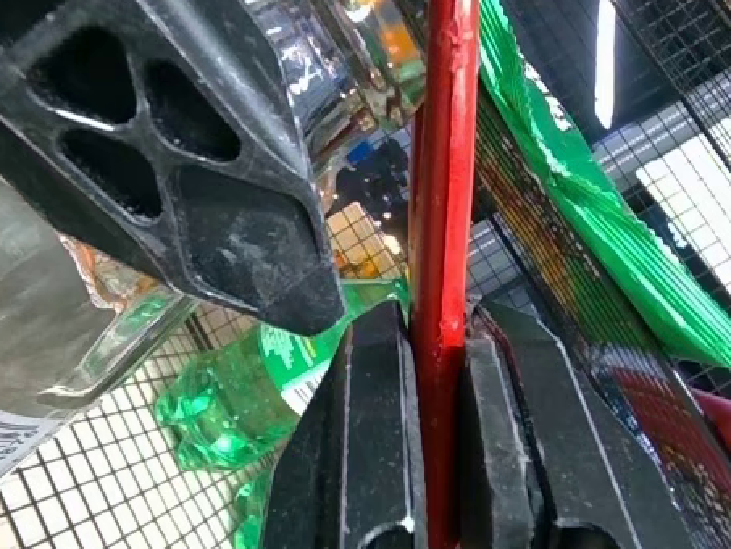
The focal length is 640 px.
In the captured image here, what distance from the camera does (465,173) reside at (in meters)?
0.076

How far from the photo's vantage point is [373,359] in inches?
2.99

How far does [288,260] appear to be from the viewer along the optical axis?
0.073 meters

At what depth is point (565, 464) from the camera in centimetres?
6.2

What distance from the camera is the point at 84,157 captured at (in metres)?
0.063

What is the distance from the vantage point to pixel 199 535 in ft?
0.951

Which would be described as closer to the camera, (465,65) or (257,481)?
(465,65)

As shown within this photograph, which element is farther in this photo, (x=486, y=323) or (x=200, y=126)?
(x=486, y=323)

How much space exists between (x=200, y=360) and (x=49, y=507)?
4.41 inches

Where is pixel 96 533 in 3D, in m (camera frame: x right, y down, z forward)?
(-0.099, 0.095, 0.232)

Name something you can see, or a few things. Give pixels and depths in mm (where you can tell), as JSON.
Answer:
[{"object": "red bottle opener", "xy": [444, 199], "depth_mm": 75}, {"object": "glass bottle", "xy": [2, 281]}]

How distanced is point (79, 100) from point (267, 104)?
0.70 inches

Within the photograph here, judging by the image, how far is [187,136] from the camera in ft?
0.207

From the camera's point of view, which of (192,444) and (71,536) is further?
(192,444)

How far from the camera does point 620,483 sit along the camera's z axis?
0.200ft

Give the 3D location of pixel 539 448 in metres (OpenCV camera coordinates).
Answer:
(0.017, 0.017, 0.063)

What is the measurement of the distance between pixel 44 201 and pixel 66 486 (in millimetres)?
201
